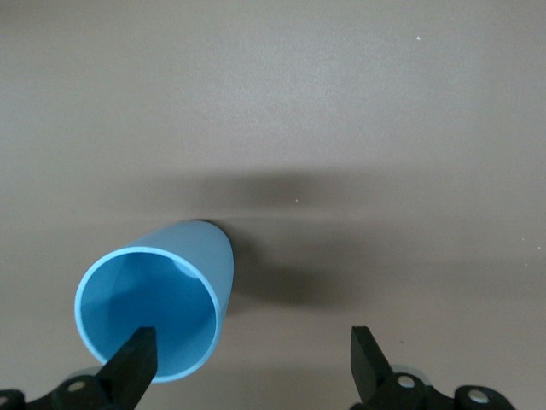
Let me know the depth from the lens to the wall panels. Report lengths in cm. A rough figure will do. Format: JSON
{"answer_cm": null}
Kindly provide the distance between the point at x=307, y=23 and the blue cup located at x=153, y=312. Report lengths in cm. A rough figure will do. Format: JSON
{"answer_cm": 24}
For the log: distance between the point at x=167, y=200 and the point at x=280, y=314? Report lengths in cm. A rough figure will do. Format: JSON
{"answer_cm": 14}
